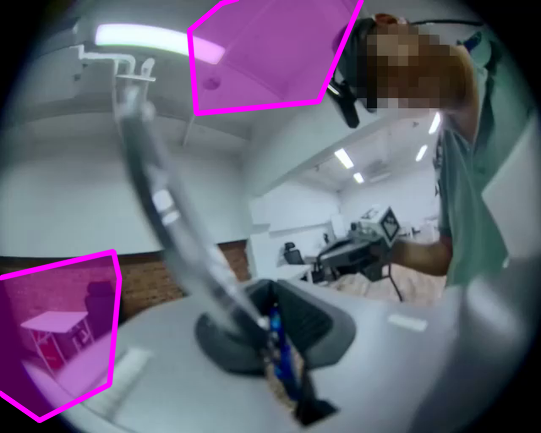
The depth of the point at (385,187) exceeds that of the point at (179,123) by 275 cm.
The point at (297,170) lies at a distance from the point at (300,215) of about 183 cm.
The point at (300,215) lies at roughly 322 cm from the camera.
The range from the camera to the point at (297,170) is 154 cm.
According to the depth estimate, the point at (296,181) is 350 cm from the camera.
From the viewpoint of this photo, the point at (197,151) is 181 cm away.
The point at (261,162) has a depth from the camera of 187 cm.
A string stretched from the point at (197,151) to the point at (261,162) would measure 111 cm.
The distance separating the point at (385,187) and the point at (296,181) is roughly 391 cm.
